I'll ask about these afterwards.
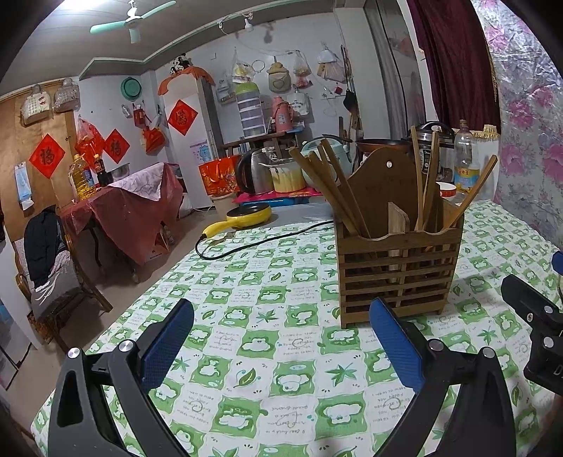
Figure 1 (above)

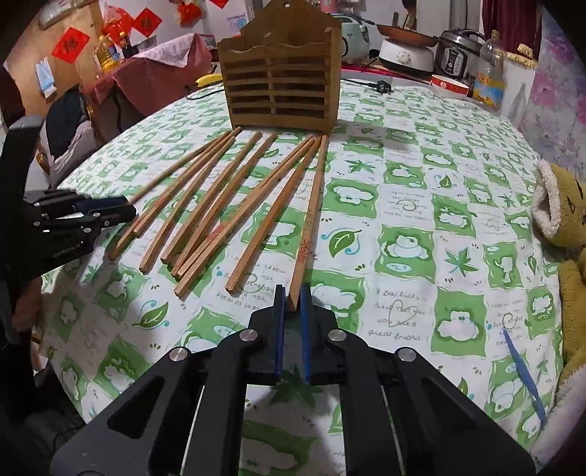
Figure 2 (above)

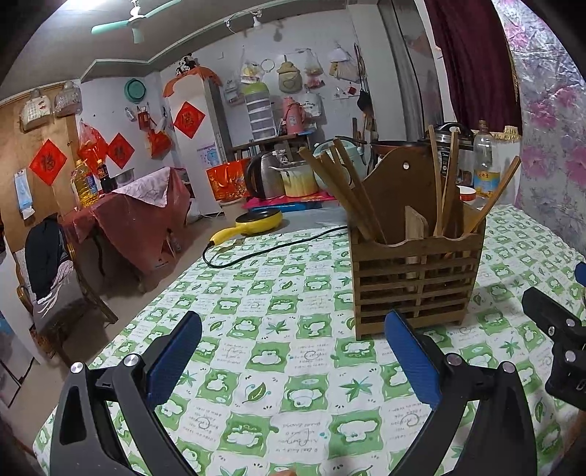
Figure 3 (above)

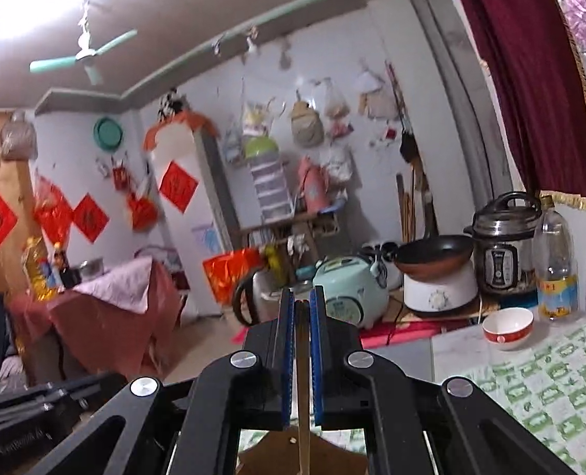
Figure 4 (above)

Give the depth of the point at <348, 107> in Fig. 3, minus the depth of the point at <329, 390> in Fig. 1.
179.0 cm
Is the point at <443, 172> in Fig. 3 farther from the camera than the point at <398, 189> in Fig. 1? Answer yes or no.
yes
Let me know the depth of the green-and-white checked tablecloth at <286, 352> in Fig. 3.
23.6 cm
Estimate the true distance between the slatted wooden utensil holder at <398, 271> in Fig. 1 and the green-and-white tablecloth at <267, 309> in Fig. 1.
17.9 cm
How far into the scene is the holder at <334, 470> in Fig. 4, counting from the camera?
24.8 cm
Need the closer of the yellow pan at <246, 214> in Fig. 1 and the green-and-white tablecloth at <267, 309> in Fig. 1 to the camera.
the green-and-white tablecloth
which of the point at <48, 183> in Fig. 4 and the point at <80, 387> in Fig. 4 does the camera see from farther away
the point at <48, 183> in Fig. 4
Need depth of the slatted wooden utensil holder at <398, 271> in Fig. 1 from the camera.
20.2 cm
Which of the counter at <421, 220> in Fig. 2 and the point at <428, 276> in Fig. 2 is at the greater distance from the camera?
the counter at <421, 220> in Fig. 2
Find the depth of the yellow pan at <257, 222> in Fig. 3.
64.8 cm
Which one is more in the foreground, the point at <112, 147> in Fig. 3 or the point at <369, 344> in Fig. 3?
the point at <369, 344> in Fig. 3
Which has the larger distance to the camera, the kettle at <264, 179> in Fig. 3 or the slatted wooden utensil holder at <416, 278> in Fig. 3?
the kettle
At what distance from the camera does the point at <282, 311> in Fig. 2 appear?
9.7 cm
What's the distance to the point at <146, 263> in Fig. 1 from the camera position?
164.0 cm
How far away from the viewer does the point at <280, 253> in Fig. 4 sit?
225.6 cm
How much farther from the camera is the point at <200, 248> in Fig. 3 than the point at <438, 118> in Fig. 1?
108.9 cm
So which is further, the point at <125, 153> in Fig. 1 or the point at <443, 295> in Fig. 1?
the point at <125, 153> in Fig. 1
